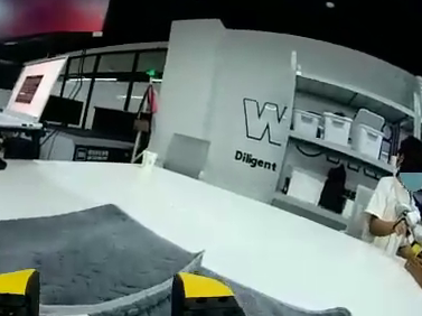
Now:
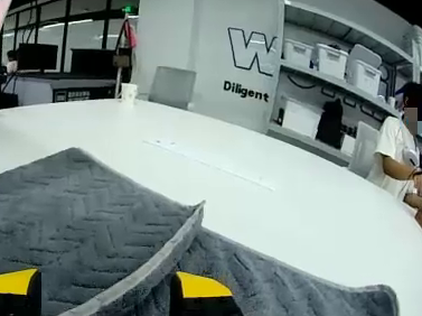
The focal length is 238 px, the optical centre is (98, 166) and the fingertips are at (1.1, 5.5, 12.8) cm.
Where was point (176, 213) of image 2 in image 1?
[184, 255]
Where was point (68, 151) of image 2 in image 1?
[107, 206]
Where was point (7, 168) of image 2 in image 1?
[59, 211]
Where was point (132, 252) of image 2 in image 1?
[154, 273]
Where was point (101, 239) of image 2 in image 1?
[132, 263]
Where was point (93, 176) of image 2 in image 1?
[126, 225]
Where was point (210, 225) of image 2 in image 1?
[207, 265]
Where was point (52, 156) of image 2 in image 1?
[95, 207]
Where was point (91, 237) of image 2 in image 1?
[126, 261]
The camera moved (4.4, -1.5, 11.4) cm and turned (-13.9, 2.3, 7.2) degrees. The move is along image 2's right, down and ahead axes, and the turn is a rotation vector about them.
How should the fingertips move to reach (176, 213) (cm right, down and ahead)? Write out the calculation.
In image 1: (184, 255)
Lens distortion: too large to triangulate
Depth by eye: about 23.8 cm
Right of the camera: about 8.2 cm
Down from the camera: about 4.9 cm
Offset = (right, down, depth) - fingertips = (8.2, 4.9, 23.8) - (1.1, 5.5, 12.8) = (7.1, -0.6, 11.0) cm
Between the fingers? no
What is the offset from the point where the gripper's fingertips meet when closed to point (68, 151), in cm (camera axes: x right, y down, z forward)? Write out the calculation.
In image 1: (107, 206)
Lens distortion: small
With the camera's turn undone = (107, 206) rotated by (13.9, -2.3, -7.2) degrees = (99, 147)
Shift in x = 99 - 68 = 31 px
Pixels from centre = 99 - 98 = 1 px
Depth = (focal length * move right - pixels from centre * move ahead) / shift = (238 * 4.4 - 1 * 11.4) / 31 = (1047.2 - 11.4) / 31 = 1035.8 / 31 = 33.4 cm
Right of the camera = (x - centre x) * depth / focal length = (68 - 98) * 33.4 / 238 = -4.2 cm
Down from the camera = (y - centre y) * depth / focal length = (151 - 166) * 33.4 / 238 = -2.1 cm
Offset = (right, down, depth) - fingertips = (-4.2, -2.1, 33.4) - (1.1, 5.5, 12.8) = (-5.3, -7.6, 20.6) cm
Between the fingers? no
